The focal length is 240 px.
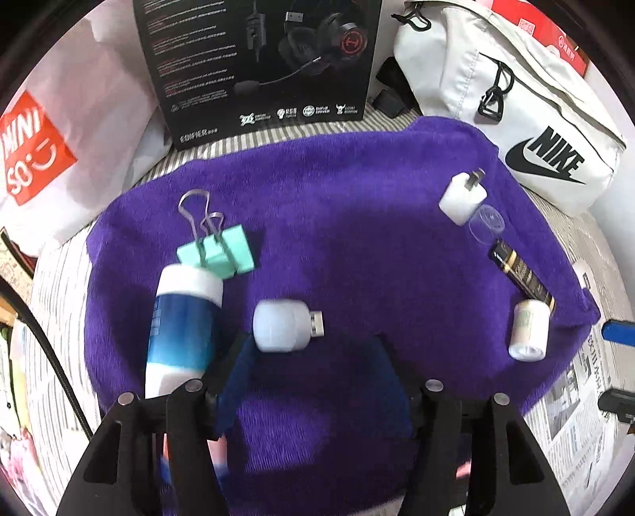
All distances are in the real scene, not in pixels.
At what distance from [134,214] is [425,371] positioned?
8.28 inches

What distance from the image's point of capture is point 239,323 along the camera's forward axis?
12.8 cm

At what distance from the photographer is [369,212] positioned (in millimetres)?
164

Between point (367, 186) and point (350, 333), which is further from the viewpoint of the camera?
point (367, 186)

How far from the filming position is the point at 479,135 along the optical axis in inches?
6.49

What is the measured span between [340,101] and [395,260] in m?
0.185

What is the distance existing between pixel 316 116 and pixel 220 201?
5.89 inches

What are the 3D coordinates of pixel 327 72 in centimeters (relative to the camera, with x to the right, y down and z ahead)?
(1.3, -19.4, 17.2)

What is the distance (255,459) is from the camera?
9.6 centimetres

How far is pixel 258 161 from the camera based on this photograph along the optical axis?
15.0 centimetres

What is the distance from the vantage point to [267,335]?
107mm

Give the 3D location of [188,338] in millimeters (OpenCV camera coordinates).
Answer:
(-54, 27, 93)

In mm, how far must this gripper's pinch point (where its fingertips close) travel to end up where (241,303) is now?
45

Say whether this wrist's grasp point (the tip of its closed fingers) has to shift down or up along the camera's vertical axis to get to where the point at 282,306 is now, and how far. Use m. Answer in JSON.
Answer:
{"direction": "up", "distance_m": 0.021}

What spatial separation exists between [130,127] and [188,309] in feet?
0.610

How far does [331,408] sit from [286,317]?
0.173 ft

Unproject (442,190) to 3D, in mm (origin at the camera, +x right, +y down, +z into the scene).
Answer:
(110, -73, 178)

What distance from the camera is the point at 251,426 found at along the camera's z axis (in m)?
0.105

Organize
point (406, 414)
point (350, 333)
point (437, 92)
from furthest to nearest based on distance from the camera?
point (437, 92), point (350, 333), point (406, 414)

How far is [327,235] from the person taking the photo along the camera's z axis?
15.5 centimetres

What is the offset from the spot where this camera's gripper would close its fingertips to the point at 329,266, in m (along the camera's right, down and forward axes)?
(0.010, -0.041, 0.015)

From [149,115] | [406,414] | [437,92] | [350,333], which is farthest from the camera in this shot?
[437,92]

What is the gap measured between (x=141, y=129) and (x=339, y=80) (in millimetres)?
197

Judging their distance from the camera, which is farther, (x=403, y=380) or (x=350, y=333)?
(x=350, y=333)

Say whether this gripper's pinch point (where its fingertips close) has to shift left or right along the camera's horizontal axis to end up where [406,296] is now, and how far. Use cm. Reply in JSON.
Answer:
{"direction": "right", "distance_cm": 5.5}

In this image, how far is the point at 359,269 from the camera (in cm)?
14.5

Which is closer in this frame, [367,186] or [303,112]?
[367,186]
